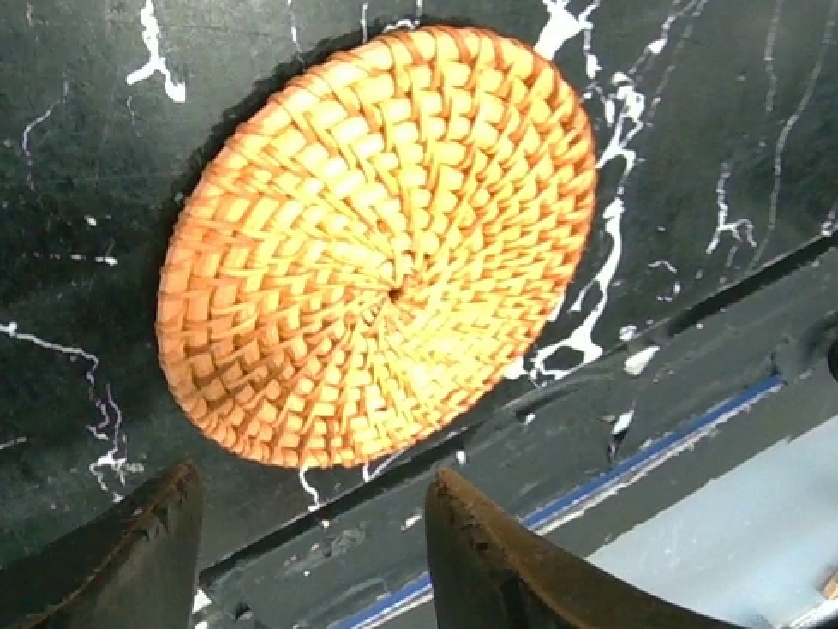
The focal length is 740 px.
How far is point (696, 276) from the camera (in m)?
0.228
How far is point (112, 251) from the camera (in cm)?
13.3
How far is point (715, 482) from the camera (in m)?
0.350
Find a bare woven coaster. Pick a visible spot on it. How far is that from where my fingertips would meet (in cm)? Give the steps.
Where the fingertips would meet: pixel (310, 479), depth: about 14.9 cm
Bare woven coaster: pixel (388, 213), depth: about 15.0 cm
Ahead = object depth - fingertip depth = 15.0 - 14.9 = 0.1 cm
Right of the fingertips: about 1.6 cm
Down from the fingertips: about -5.4 cm
Distance = sqrt(ahead^2 + right^2 + down^2) = sqrt(0.1^2 + 1.6^2 + (-5.4)^2) = 5.6 cm
